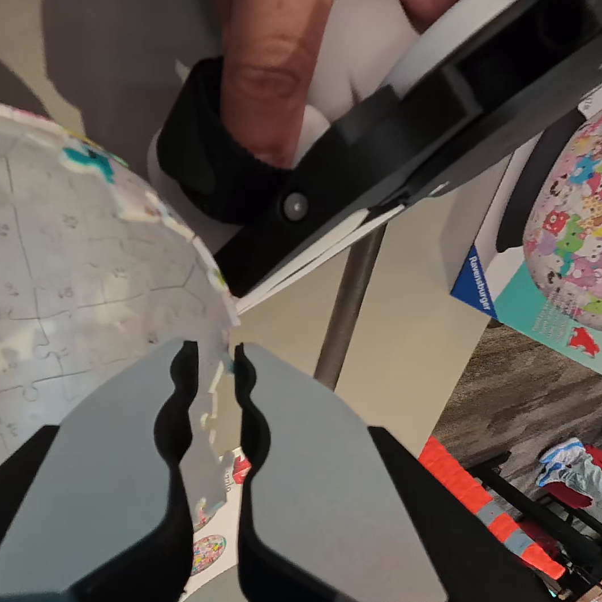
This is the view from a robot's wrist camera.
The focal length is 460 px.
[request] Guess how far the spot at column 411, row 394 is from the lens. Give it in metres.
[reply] The depth of the spot at column 411, row 394 is 0.395 m.
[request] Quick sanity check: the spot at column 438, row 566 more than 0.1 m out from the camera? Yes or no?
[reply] No
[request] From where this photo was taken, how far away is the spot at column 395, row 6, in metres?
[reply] The range from the camera to the spot at column 395, row 6 is 0.130 m.
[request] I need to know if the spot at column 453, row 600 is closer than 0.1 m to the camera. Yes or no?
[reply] Yes
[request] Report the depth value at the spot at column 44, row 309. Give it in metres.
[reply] The estimated depth of the spot at column 44, row 309 from the camera is 0.155 m.
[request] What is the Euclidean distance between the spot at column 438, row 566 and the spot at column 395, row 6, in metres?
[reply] Measured point to point, the spot at column 438, row 566 and the spot at column 395, row 6 are 0.125 m apart.
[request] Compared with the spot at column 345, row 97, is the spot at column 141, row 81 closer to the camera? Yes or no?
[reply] No
